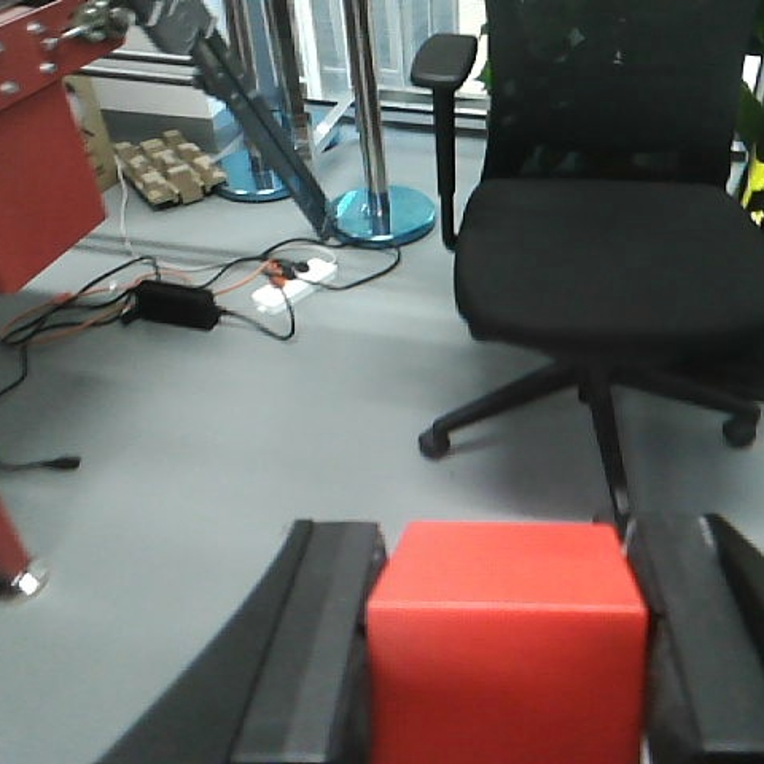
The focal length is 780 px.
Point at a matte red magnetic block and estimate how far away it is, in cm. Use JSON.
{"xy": [506, 627], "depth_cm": 7.6}
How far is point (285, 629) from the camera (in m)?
0.072
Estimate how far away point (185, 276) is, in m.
2.019
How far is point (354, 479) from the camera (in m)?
1.433
